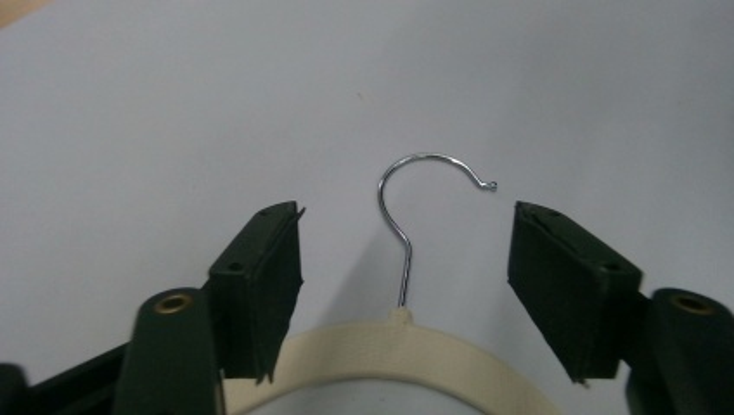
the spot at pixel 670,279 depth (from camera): 14.7 cm.
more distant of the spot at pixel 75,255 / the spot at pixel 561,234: The spot at pixel 75,255.
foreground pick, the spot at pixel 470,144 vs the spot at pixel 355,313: The spot at pixel 355,313.
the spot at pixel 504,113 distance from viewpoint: 19.3 cm.
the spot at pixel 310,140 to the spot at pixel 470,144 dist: 7.8 cm.
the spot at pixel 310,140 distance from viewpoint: 18.4 cm.
